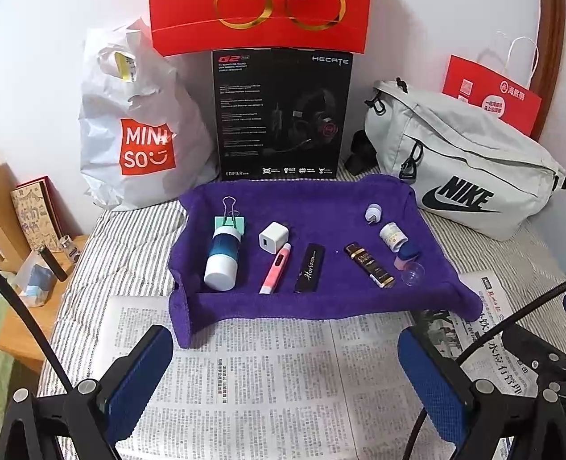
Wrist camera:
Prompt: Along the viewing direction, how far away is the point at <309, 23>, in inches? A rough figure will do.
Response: about 12 in

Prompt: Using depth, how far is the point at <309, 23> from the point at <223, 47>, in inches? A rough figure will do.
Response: about 5 in

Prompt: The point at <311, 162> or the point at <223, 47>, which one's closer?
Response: the point at <223, 47>

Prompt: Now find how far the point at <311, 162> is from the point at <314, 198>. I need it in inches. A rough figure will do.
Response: about 3 in

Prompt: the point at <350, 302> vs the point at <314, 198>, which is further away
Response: the point at <314, 198>

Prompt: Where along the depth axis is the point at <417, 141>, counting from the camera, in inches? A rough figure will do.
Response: about 15 in

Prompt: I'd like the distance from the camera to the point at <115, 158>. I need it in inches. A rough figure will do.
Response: about 14 in

